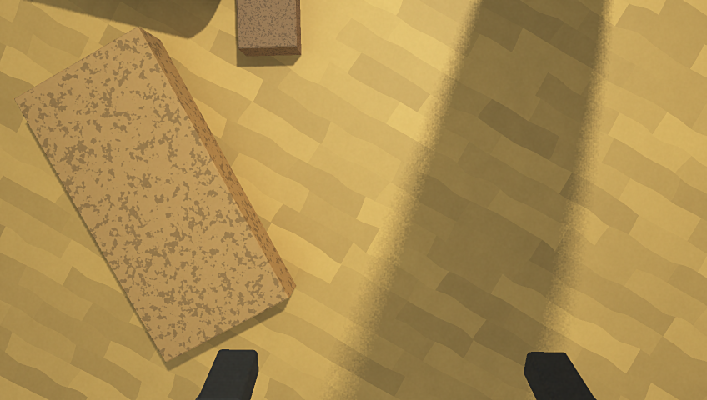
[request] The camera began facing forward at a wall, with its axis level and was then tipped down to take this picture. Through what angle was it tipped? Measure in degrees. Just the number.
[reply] 85
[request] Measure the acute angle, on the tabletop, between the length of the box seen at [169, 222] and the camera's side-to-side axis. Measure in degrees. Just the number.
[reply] 62
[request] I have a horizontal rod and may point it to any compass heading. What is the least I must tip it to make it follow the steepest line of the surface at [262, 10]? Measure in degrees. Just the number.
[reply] 0
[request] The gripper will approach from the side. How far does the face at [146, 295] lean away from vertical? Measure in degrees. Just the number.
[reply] 90
